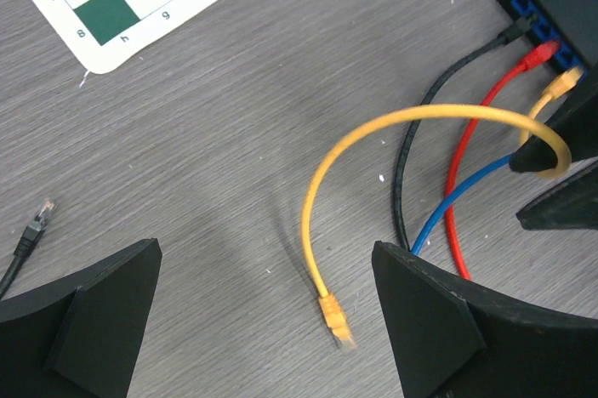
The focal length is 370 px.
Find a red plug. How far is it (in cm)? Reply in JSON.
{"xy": [543, 51], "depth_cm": 30.1}
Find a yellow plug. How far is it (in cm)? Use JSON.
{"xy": [336, 319], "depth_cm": 26.3}
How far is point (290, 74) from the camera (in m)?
0.29
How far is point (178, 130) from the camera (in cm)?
27.9
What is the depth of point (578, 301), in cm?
29.2
